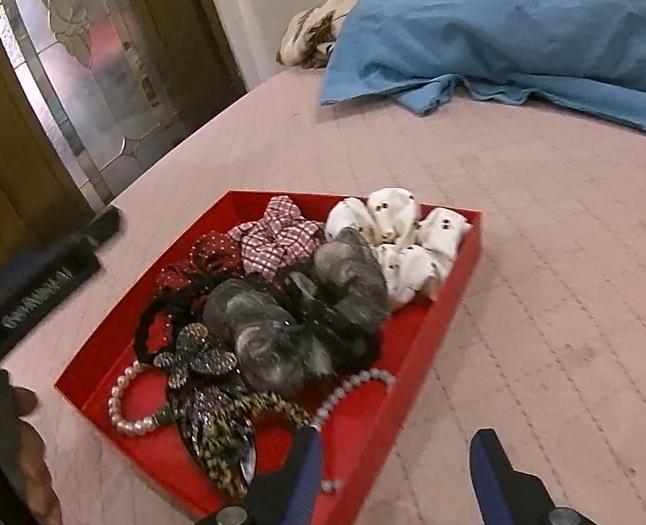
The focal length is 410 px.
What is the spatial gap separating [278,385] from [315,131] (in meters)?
0.41

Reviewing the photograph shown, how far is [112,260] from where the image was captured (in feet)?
1.49

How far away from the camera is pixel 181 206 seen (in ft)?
1.63

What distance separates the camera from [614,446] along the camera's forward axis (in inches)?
5.80

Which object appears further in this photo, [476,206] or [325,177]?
[325,177]

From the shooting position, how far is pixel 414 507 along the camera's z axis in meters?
0.16

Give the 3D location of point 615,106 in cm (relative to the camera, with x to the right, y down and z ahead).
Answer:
(33.7, -20.9, 38.1)

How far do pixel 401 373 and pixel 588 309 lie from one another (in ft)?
0.44

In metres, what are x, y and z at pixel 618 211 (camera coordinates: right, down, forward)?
(0.233, -0.052, 0.268)

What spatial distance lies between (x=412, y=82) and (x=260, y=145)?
225 mm

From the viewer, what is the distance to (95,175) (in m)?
0.92

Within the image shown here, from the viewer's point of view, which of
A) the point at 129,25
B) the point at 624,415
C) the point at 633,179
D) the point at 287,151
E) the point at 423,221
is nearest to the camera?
the point at 624,415

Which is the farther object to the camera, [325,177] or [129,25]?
[129,25]

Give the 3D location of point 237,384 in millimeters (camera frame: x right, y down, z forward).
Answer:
(-45, 60, 200)

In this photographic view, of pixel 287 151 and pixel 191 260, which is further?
pixel 287 151

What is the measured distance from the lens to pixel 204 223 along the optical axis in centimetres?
36.2

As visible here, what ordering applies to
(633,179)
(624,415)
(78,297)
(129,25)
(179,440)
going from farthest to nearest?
(129,25) > (78,297) > (633,179) > (179,440) > (624,415)

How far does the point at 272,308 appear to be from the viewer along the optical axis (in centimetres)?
21.7

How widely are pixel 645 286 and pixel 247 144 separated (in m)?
0.53

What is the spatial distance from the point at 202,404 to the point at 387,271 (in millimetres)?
131

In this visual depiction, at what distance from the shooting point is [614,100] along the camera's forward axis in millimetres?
382

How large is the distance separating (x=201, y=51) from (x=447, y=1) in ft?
2.67

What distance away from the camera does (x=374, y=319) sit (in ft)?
0.65
